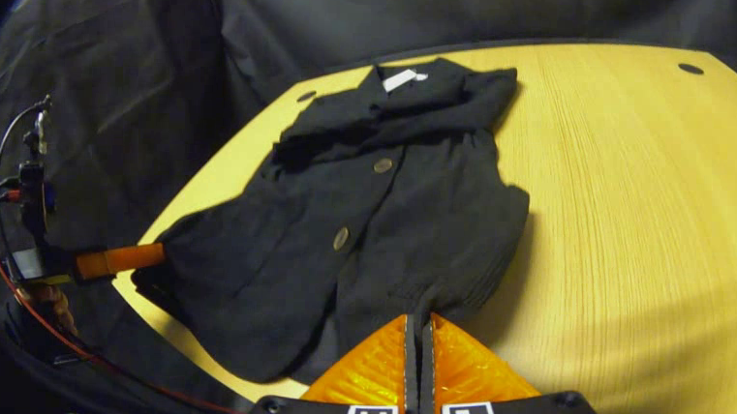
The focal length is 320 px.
Relative to the camera, the spot at (462,145) sits at a depth of 0.335 meters.
The direct distance between the spot at (265,57) and the spot at (480,375) works out to 1.222 meters.
In this image, the depth of the spot at (265,57) is roughly 1.010 meters.
The photo places the spot at (480,375) at a depth of 0.091 meters.
Depth comparison of the spot at (529,27) and the spot at (561,281): the farther is the spot at (529,27).
Out of the spot at (344,21) and the spot at (547,372), the one further from the camera is the spot at (344,21).
Between the spot at (344,21) and the spot at (462,145), the distance is 0.792 meters.
